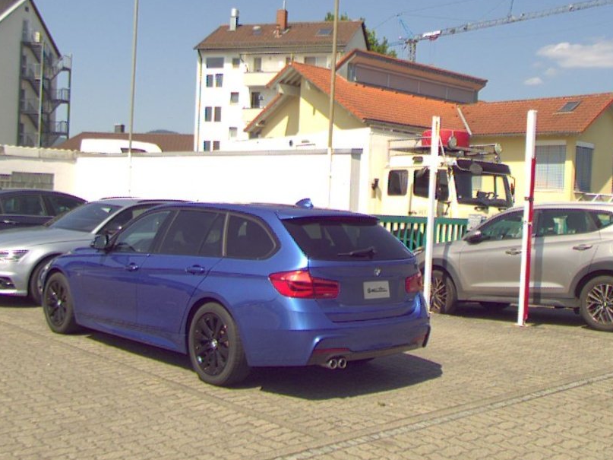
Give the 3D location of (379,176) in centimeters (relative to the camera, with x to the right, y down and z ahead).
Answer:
(154, -108, 1609)

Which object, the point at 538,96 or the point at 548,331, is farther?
the point at 538,96

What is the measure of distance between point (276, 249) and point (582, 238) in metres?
5.95

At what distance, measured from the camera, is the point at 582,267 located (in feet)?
32.9

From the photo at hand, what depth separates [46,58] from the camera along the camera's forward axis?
72166 mm

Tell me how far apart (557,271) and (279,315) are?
5959mm

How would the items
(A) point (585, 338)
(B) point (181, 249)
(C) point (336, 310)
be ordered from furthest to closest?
(A) point (585, 338), (B) point (181, 249), (C) point (336, 310)

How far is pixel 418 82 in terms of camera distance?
44.2 meters

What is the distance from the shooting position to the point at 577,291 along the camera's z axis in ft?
33.1

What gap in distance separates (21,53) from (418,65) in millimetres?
42932

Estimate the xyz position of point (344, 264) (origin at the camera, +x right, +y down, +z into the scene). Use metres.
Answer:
(0.27, 0.25, 5.58)

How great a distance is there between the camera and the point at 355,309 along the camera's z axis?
562cm

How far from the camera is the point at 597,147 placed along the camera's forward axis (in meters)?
39.4

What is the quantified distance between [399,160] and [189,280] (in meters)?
10.2

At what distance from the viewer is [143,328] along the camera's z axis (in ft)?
22.1

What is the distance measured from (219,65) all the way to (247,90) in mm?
3171

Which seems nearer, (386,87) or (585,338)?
(585,338)

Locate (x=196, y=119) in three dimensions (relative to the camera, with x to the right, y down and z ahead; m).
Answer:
(-9.25, -8.84, 62.42)

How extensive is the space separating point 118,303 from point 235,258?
171cm

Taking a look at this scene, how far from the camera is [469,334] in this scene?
338 inches

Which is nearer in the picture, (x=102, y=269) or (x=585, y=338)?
(x=102, y=269)

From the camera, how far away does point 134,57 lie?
16.7m

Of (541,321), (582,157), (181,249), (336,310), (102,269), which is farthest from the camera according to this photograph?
(582,157)
